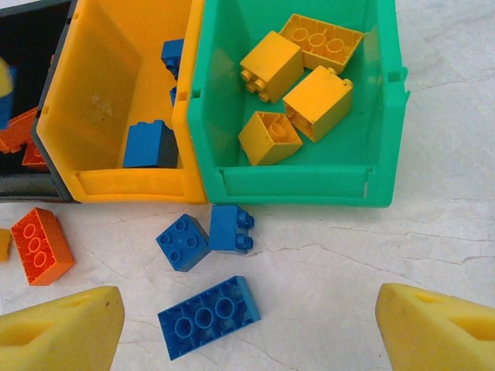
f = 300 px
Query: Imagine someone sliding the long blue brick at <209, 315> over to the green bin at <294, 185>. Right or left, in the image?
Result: Right.
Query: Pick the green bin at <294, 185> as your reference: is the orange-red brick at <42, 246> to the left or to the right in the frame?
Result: Left.
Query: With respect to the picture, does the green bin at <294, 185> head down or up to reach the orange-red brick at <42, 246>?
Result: Down.
